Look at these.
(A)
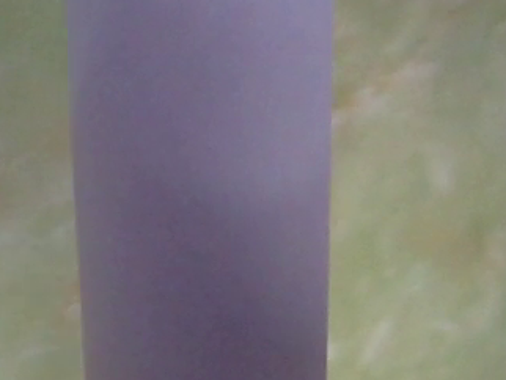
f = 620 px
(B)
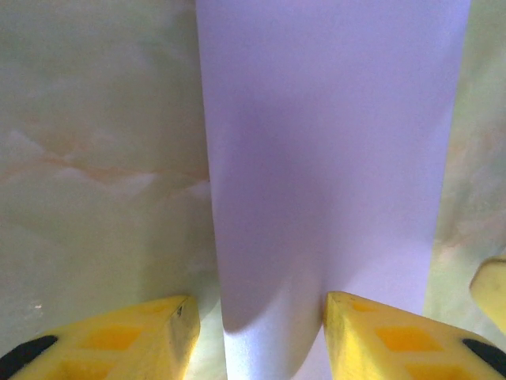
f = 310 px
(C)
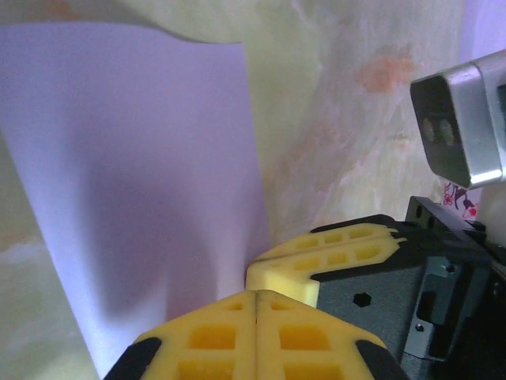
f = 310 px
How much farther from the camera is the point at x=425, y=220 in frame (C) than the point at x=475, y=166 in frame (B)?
25 mm
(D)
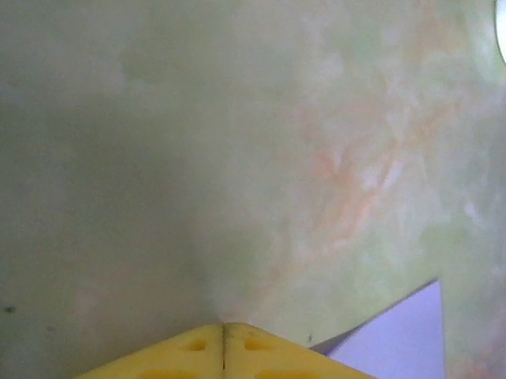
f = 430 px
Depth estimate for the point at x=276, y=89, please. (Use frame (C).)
Around 142 mm
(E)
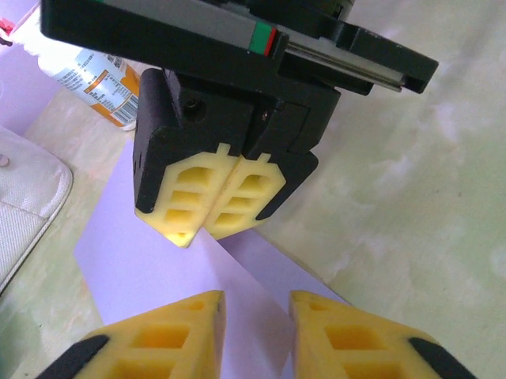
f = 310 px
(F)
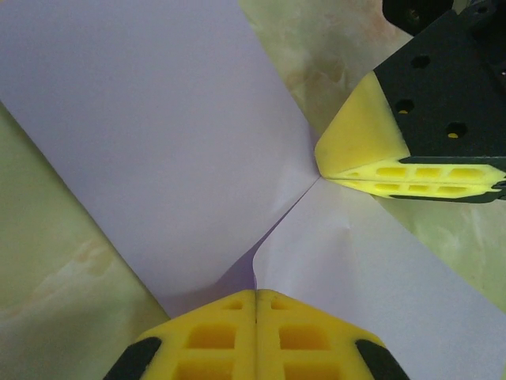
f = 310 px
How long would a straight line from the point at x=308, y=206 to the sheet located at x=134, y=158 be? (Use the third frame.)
Around 109 mm
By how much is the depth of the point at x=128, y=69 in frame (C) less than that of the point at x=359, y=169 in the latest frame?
26 mm
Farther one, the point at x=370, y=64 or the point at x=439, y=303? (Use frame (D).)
The point at x=439, y=303
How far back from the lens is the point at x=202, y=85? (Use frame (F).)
Around 124 mm
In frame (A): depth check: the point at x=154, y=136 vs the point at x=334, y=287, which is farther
The point at x=334, y=287
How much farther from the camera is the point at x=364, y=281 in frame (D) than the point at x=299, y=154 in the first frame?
68 mm
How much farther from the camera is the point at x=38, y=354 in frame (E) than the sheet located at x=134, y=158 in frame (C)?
115 mm
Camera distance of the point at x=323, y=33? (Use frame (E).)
Around 79 mm
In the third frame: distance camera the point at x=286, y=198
Around 159 mm
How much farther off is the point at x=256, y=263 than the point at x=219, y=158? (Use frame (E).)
Around 61 mm
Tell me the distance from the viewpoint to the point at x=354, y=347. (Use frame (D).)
Around 125 mm
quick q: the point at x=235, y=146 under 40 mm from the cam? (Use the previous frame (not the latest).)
No
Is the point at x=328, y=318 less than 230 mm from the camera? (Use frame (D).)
Yes
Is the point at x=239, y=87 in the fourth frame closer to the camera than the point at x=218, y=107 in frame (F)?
Yes
